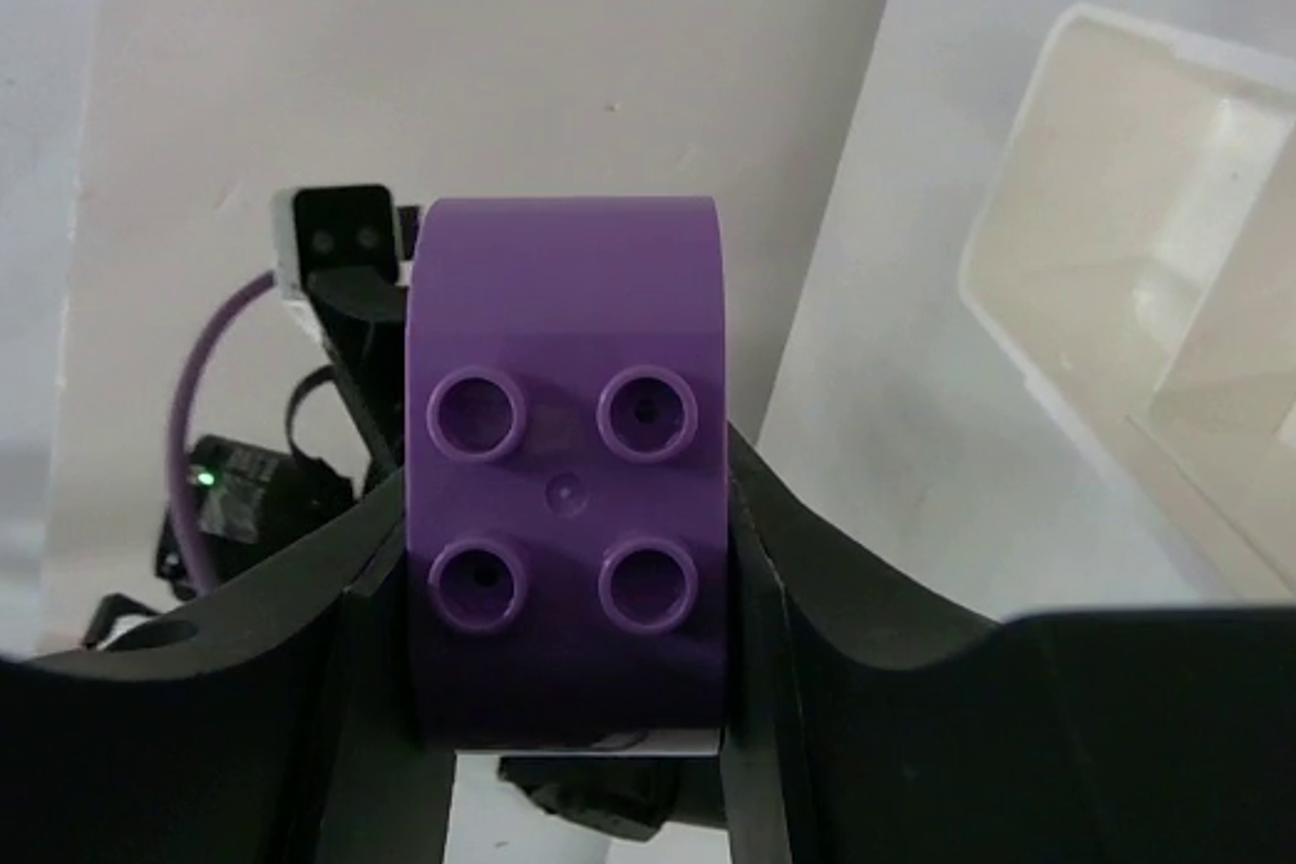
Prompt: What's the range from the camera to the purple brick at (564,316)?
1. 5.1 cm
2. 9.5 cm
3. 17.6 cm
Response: 2. 9.5 cm

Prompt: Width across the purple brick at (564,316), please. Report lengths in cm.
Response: 3.0 cm.

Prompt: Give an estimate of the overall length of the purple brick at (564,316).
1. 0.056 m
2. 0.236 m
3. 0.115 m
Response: 1. 0.056 m

